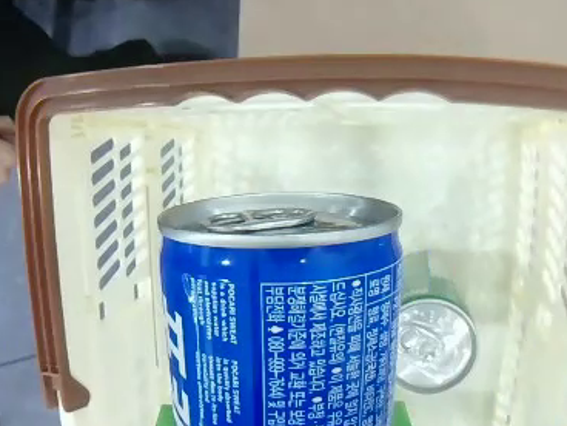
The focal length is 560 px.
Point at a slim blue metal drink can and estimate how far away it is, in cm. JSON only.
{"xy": [282, 283], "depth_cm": 9.7}
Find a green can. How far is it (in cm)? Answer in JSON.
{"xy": [436, 329], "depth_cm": 27.0}
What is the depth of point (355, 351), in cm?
10.2
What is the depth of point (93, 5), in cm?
115.8
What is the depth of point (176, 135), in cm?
37.2
